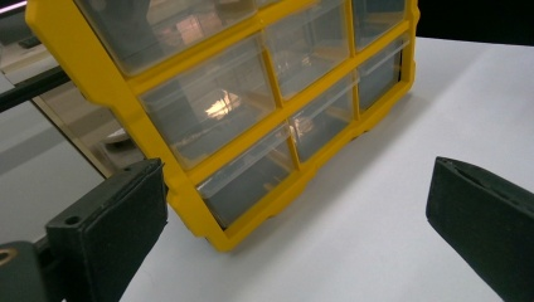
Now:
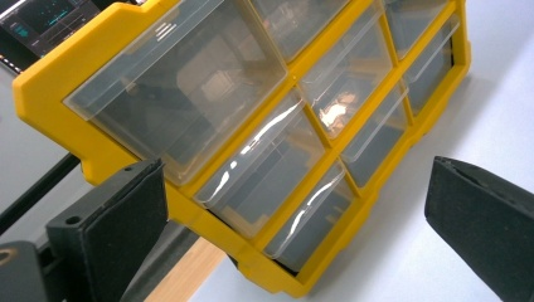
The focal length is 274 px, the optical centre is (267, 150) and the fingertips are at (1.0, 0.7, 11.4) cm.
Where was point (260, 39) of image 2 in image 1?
out of view
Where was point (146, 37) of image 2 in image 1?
out of view
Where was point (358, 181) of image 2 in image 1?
[300, 156]
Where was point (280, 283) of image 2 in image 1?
[206, 228]
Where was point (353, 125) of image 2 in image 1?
[306, 94]
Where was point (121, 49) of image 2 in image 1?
out of view
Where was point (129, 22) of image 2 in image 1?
out of view
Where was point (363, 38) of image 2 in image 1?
[329, 13]
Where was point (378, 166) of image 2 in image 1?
[321, 149]
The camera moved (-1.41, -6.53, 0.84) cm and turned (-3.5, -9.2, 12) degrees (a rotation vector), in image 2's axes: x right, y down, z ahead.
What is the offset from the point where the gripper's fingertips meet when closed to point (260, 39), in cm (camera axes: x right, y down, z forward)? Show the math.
Same point in image 1: out of view, so can't triangulate
Estimated depth ≈ 18.9 cm
Right of the camera = (x - centre x) × depth / focal length = (260 - 267) × 18.9 / 274 = -0.5 cm
Down from the camera = (y - centre y) × depth / focal length = (39 - 150) × 18.9 / 274 = -7.7 cm
From the fingertips = (right, down, depth) - fingertips = (-0.5, -7.7, 18.9) - (1.0, 0.7, 11.4) = (-1.5, -8.4, 7.5) cm
Is that point where the fingertips would close? no
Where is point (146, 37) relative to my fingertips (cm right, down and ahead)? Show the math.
Same point in image 1: out of view, so can't triangulate
Estimated depth ≈ 14.2 cm
Right of the camera = (x - centre x) × depth / focal length = (146 - 267) × 14.2 / 274 = -6.3 cm
Down from the camera = (y - centre y) × depth / focal length = (37 - 150) × 14.2 / 274 = -5.9 cm
From the fingertips = (right, down, depth) - fingertips = (-6.3, -5.9, 14.2) - (1.0, 0.7, 11.4) = (-7.3, -6.6, 2.8) cm
Is that point where the fingertips would close? no
